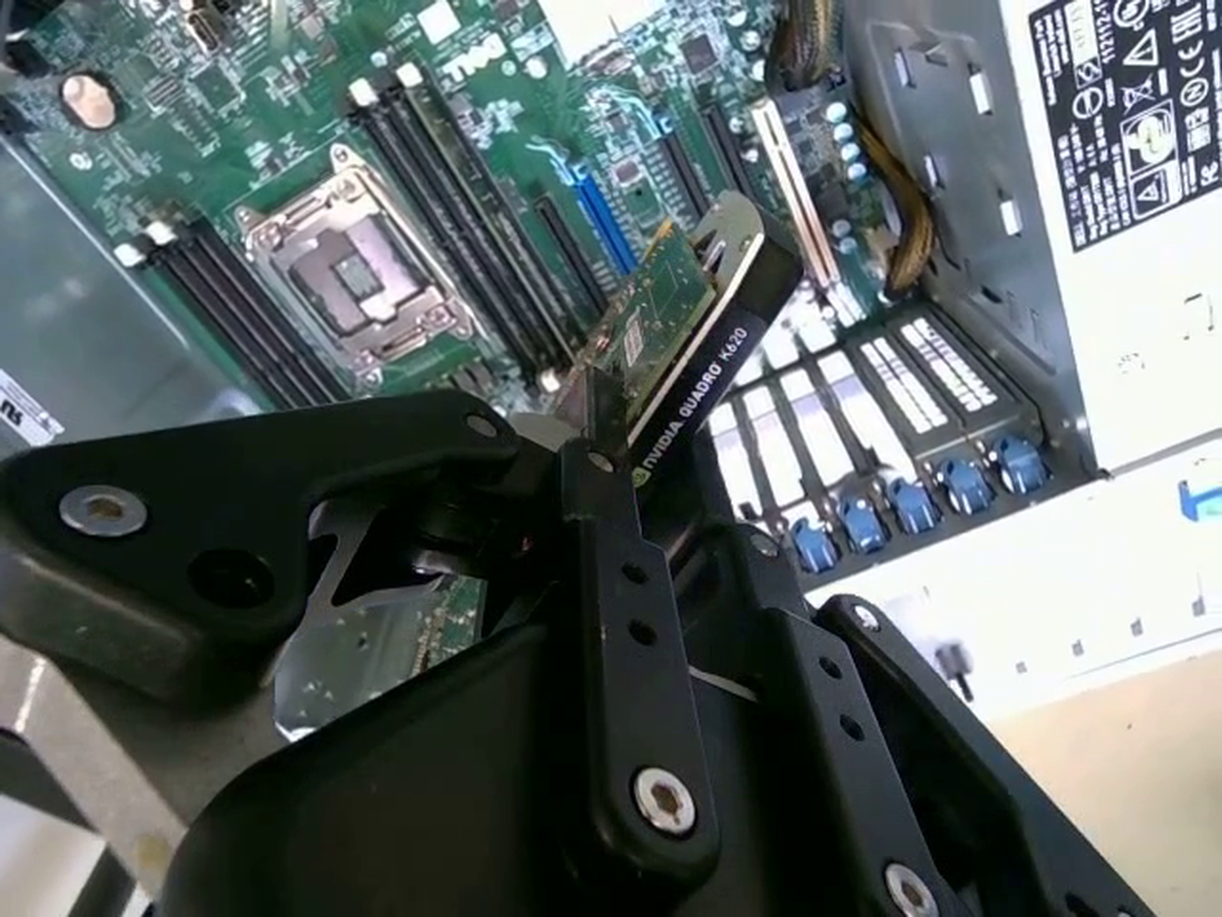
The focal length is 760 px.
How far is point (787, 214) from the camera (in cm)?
34.3
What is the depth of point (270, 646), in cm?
7.0
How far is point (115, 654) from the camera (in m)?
0.065
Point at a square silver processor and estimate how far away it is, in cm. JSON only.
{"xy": [340, 253], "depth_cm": 35.0}
